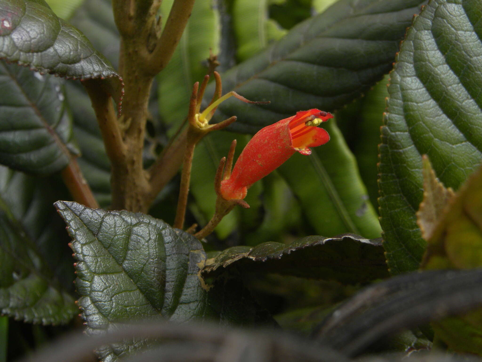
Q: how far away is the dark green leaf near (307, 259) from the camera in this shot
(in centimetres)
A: Roughly 13.7 cm from the viewpoint.
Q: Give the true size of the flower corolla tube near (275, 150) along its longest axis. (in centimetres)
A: Estimated 3.0 cm.
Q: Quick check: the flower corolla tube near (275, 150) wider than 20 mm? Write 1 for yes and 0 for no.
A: 0
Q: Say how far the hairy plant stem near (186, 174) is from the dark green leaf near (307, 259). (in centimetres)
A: It's about 3.5 cm.
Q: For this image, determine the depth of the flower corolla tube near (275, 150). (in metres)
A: 0.125 m, roughly.
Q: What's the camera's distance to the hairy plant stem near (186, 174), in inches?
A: 5.3 in from the camera.
